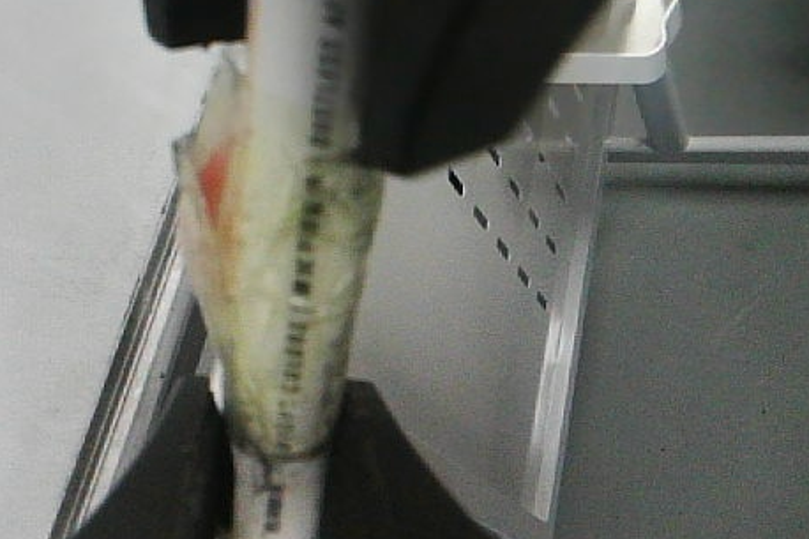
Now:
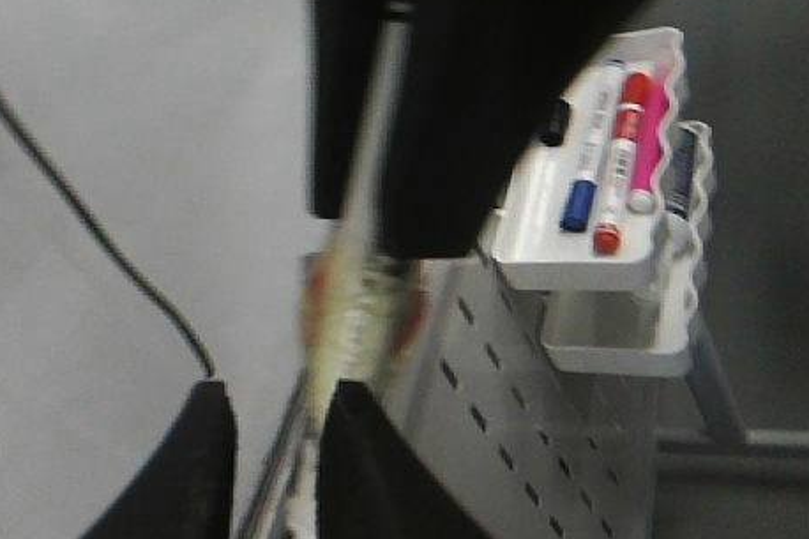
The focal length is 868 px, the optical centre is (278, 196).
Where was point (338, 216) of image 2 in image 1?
moved
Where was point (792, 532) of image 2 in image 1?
[720, 232]
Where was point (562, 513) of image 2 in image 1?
[509, 234]
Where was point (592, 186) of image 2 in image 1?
out of view
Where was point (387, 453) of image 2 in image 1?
on the gripper
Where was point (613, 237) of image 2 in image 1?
out of view
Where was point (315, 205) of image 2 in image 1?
moved
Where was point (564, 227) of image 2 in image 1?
out of view
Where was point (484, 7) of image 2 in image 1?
out of view
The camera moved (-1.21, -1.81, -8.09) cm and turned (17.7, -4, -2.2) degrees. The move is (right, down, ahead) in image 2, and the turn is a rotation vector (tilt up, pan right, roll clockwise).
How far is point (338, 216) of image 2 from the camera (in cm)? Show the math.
Match in image 1: it moved, so can't triangulate
Depth: about 17.3 cm
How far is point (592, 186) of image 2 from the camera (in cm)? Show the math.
Match in image 1: out of view, so can't triangulate
Depth: about 52.2 cm
